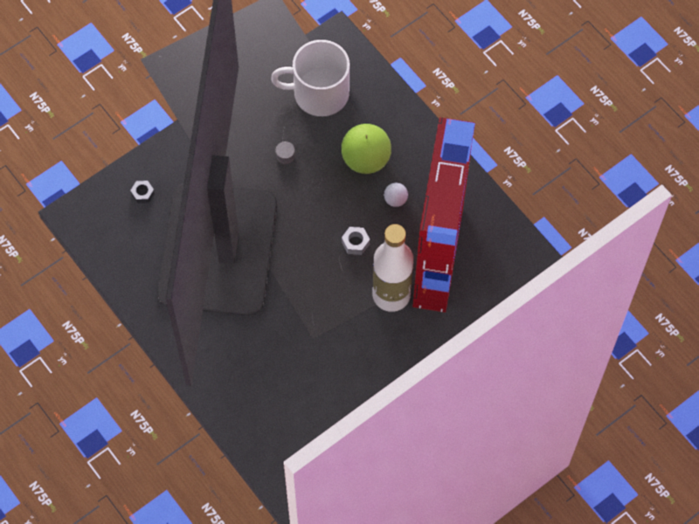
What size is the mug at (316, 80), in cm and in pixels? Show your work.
Actual span ≈ 11.4 cm
Edges: (296, 101), (345, 52)
Apparent span = √((345 − 296)² + (101 − 52)²) = 69 px
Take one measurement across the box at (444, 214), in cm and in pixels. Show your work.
Actual span ≈ 5.4 cm
Edges: (423, 211), (460, 217)
Apparent span = √((460 − 423)² + (217 − 211)²) = 37 px
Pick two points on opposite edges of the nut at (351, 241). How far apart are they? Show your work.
Actual span ≈ 4.3 cm
Edges: (342, 241), (369, 241)
Apparent span = 369 − 342 = 27 px
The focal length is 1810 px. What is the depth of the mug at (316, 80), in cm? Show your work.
Distance = focal length × actual span / apparent span = 1810 × 11.4 / 69 = 299.0 cm
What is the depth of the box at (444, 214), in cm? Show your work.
Distance = focal length × actual span / apparent span = 1810 × 5.4 / 37 = 264.2 cm
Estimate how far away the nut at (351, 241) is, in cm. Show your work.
Distance = focal length × actual span / apparent span = 1810 × 4.3 / 27 = 288.3 cm
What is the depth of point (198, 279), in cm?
265.3
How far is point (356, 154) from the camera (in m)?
2.898
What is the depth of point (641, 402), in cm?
363.4
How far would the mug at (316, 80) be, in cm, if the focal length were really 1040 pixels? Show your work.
Distance = focal length × actual span / apparent span = 1040 × 11.4 / 69 = 171.8 cm
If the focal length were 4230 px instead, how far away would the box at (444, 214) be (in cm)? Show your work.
Distance = focal length × actual span / apparent span = 4230 × 5.4 / 37 = 617.4 cm
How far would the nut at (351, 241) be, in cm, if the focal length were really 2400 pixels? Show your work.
Distance = focal length × actual span / apparent span = 2400 × 4.3 / 27 = 382.2 cm
